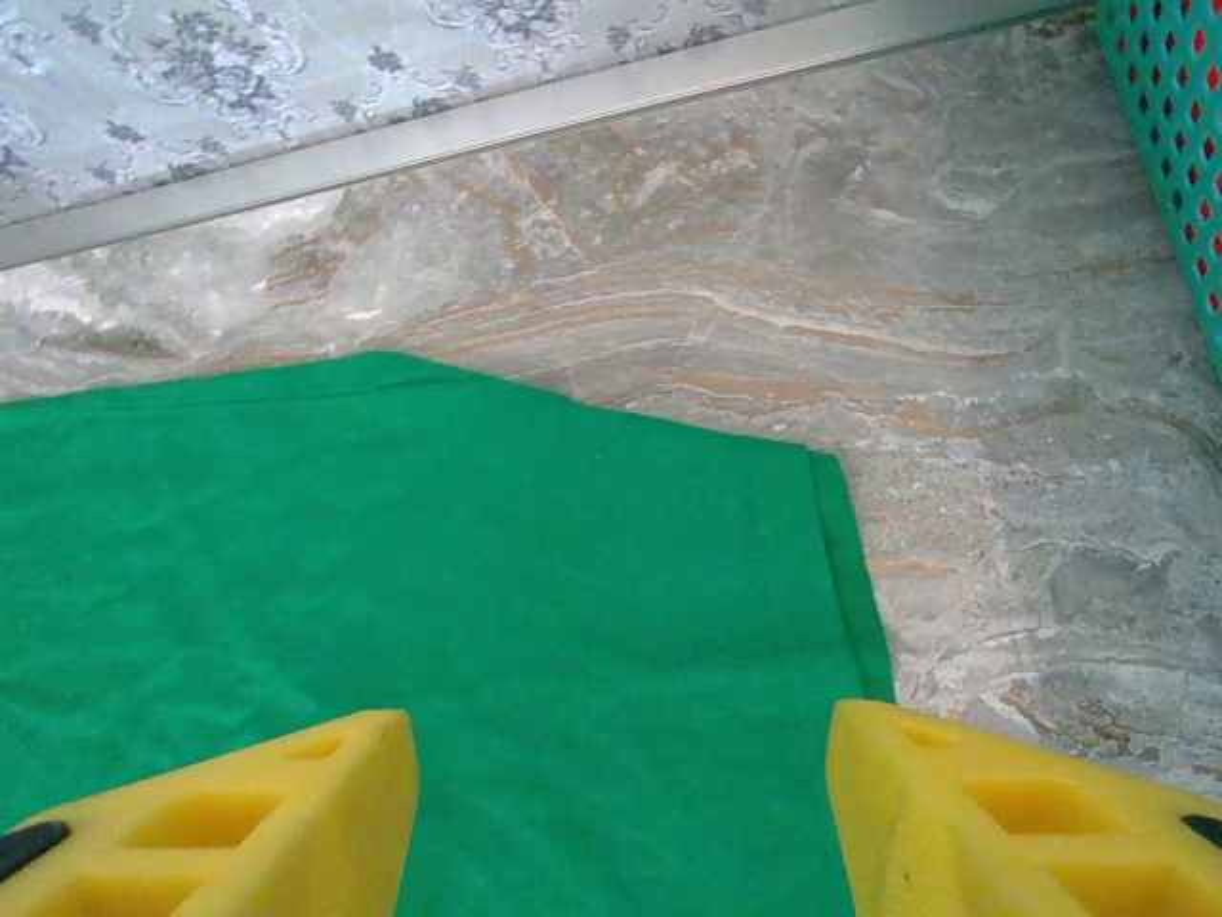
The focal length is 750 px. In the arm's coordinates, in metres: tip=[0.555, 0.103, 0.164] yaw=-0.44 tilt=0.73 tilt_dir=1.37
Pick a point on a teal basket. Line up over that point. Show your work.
Teal basket: at (1159, 42)
Going straight down, the gripper lands at: (714, 692)
Gap right in the image ≈ 0.132 m
Gap up in the image ≈ 0.168 m
Image right, in the arm's axes = (cos(yaw), sin(yaw)) = (cos(-0.44), sin(-0.44)) = (0.905, -0.426)
Image up, in the arm's axes = (-sin(yaw), cos(yaw)) = (0.426, 0.905)
Move = gap right × image right + gap up × image up = 0.132 × (0.905, -0.426) + 0.168 × (0.426, 0.905) = (0.191, 0.096) m
Target = tip + move = (0.555, 0.103) + (0.191, 0.096) = (0.746, 0.199) m
Distance to move = √(0.191² + 0.096²) = 0.214 m
Lined up to begin with (within 0.02 m)? 0.214 ≥ 0.02, so no
